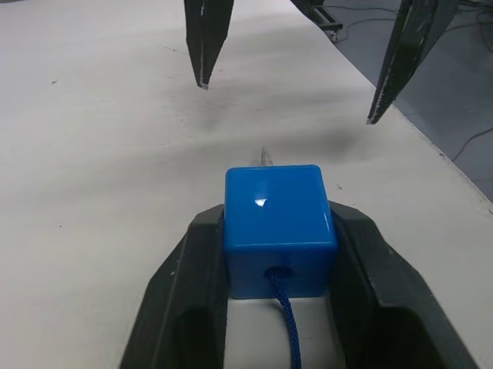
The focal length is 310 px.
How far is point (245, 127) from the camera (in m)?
0.153
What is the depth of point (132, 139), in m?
0.153
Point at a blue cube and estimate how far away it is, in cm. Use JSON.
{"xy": [279, 225], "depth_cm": 7.7}
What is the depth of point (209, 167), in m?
0.134
